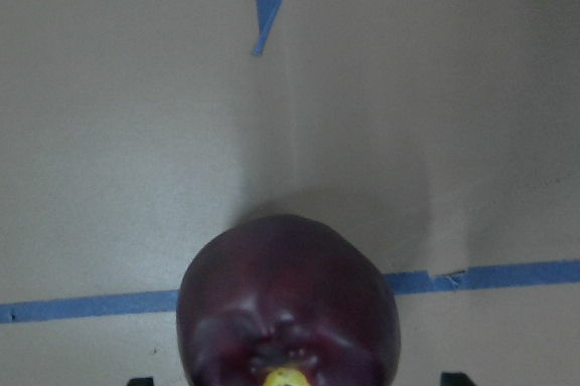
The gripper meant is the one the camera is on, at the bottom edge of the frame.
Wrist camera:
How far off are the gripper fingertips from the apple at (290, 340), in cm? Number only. 4.2
